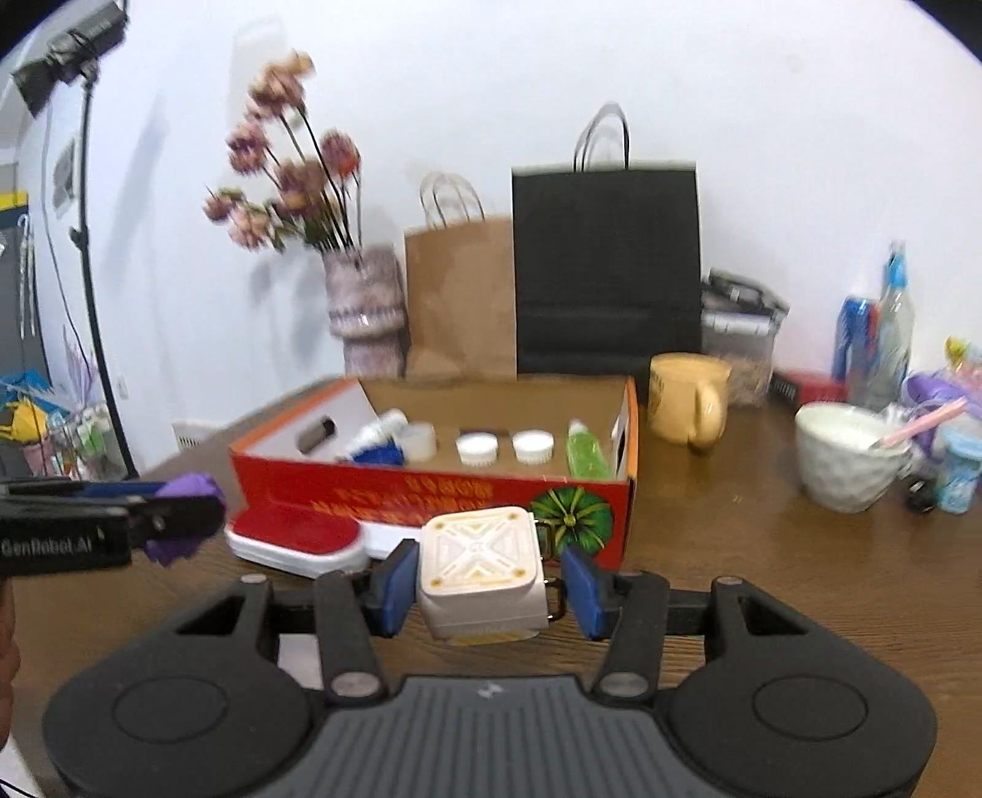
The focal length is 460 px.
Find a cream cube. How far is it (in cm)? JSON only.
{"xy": [481, 567], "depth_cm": 13.4}
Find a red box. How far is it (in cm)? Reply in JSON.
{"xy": [430, 484], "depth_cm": 30.2}
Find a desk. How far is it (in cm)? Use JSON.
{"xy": [767, 553], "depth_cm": 29.1}
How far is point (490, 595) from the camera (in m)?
0.125
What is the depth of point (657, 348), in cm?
56.8
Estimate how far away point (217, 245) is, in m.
0.902
